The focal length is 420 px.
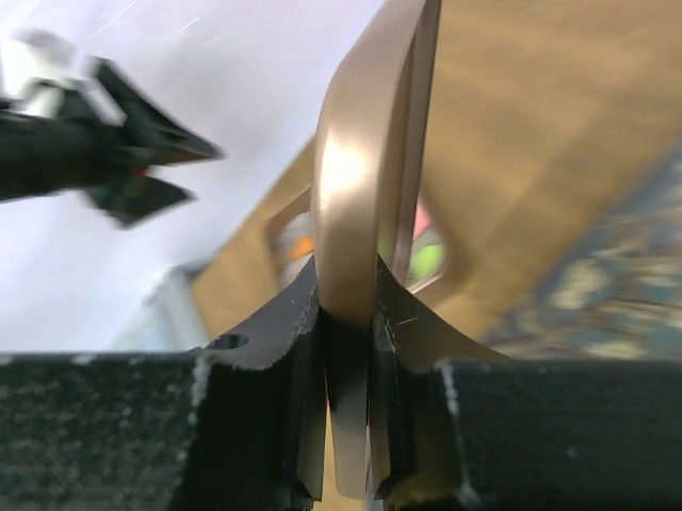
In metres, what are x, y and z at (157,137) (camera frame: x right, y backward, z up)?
(-0.163, -0.358, 0.104)

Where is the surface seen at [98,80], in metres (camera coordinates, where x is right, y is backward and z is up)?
(-0.216, -0.360, 0.156)

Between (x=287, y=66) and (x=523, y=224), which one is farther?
(x=287, y=66)

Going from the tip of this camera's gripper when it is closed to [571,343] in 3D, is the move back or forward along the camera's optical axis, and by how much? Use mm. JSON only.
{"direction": "forward", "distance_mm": 177}

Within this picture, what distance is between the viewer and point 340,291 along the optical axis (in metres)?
0.093

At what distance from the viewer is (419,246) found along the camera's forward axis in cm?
46.1

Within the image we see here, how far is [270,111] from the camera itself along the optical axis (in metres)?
0.582

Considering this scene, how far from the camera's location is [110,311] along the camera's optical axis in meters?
0.621

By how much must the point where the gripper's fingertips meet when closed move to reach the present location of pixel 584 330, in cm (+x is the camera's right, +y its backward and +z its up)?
(18.9, -17.6, -4.0)

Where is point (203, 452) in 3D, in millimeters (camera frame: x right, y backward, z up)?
(-10, -30, -14)

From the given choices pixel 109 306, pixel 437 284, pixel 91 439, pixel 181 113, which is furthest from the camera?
pixel 109 306

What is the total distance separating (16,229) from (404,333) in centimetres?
59.4

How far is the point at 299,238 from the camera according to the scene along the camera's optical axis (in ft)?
1.932

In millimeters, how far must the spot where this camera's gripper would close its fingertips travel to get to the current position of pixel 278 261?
454

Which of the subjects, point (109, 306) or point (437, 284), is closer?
point (437, 284)

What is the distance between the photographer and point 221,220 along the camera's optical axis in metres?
0.637

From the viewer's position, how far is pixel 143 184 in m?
0.348

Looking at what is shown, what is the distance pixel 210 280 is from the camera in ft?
2.214

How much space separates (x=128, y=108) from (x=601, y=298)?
1.394 feet

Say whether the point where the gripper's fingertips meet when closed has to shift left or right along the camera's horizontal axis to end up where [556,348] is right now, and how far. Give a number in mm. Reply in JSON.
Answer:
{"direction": "right", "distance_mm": 170}

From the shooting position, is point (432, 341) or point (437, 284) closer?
point (432, 341)

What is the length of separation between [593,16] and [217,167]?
501 mm

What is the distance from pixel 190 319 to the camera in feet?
2.169

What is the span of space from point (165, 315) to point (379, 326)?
0.658 m

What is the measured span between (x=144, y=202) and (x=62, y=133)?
7.7 cm

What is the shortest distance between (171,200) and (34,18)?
0.842ft

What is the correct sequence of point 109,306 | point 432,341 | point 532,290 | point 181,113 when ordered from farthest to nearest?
point 109,306, point 181,113, point 532,290, point 432,341
